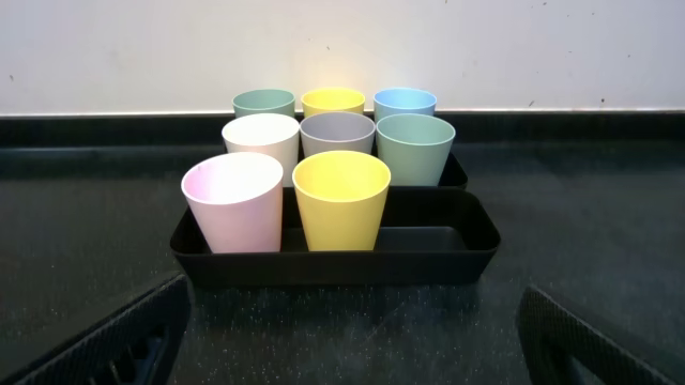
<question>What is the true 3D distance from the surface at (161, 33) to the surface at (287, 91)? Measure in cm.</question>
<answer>16.9 cm</answer>
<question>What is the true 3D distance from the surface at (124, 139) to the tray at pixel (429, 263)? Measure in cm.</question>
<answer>44.6 cm</answer>
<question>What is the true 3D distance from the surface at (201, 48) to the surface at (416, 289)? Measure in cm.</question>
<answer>38.3 cm</answer>
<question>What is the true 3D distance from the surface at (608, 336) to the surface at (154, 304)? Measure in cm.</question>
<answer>9.8 cm</answer>
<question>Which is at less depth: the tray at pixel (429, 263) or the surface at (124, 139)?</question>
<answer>the tray at pixel (429, 263)</answer>
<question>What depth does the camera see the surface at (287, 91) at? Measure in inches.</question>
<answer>17.4 in</answer>
